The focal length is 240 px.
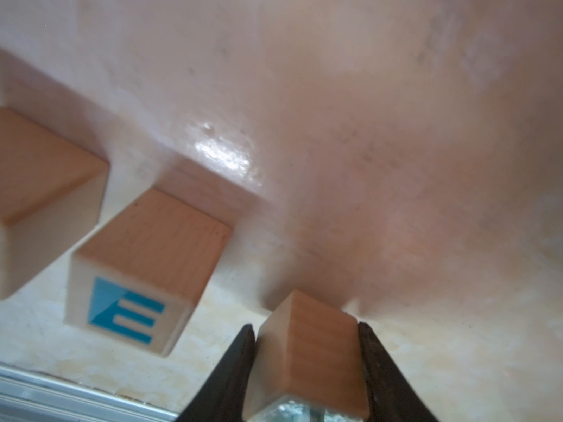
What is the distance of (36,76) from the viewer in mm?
68

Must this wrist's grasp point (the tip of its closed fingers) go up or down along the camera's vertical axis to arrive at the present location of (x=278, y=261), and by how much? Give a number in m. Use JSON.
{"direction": "up", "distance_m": 0.030}

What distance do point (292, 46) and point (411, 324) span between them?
11.0 centimetres

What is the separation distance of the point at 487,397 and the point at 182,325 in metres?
0.17

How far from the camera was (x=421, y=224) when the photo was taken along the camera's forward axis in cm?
7.6

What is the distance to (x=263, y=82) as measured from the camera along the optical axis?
6.1cm

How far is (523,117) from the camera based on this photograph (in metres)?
0.06

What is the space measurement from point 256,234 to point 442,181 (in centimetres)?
6.2

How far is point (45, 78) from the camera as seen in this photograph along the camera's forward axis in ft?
0.22

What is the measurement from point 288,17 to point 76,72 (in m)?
0.06

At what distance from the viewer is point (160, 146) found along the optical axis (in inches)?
2.89

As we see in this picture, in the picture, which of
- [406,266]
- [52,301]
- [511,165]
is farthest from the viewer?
[52,301]

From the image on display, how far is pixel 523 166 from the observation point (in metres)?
0.06

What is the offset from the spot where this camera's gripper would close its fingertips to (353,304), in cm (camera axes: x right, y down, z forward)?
(2.2, -1.1, 0.2)

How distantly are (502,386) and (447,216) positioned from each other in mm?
116

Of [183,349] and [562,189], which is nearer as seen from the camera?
[562,189]

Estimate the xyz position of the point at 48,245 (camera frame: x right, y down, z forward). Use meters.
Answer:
(-0.063, 0.009, 0.071)

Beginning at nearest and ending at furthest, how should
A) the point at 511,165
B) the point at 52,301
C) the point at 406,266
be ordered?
1. the point at 511,165
2. the point at 406,266
3. the point at 52,301

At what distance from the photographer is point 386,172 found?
0.07 metres

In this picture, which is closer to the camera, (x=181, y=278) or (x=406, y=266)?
(x=181, y=278)

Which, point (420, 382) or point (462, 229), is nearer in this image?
point (462, 229)

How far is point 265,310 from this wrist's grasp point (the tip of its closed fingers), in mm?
20

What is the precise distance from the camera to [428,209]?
0.07 m

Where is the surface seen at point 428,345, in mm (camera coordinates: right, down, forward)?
(70, 59, 107)

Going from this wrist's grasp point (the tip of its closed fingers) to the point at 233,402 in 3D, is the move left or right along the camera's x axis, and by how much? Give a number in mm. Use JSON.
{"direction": "left", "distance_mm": 23}

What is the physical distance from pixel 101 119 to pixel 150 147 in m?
0.01

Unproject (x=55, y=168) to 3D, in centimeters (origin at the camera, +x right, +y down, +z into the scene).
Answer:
(-5.9, -1.0, 6.7)
